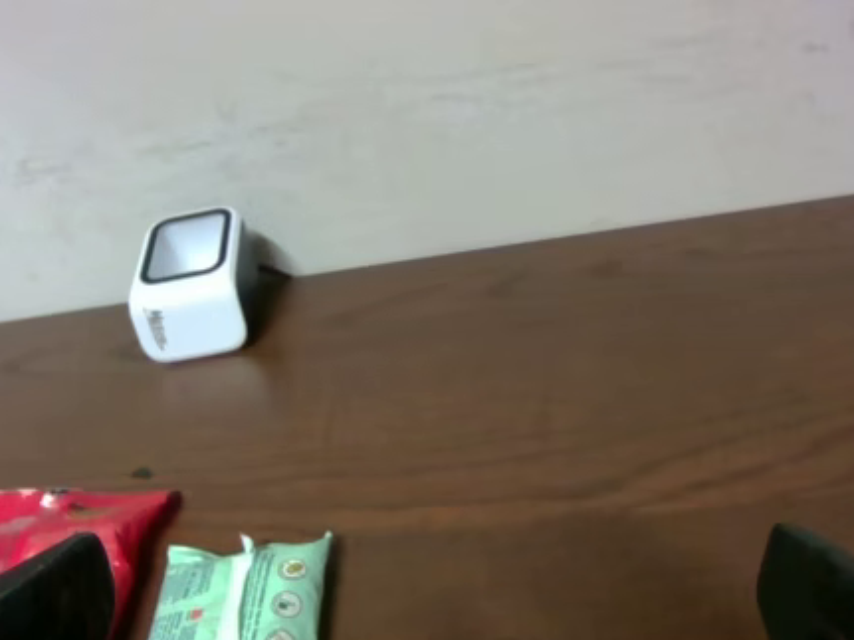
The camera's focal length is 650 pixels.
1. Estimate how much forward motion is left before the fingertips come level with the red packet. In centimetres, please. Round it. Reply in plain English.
20 centimetres or so.
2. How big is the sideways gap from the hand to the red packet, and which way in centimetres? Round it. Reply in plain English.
Just about 22 centimetres left.
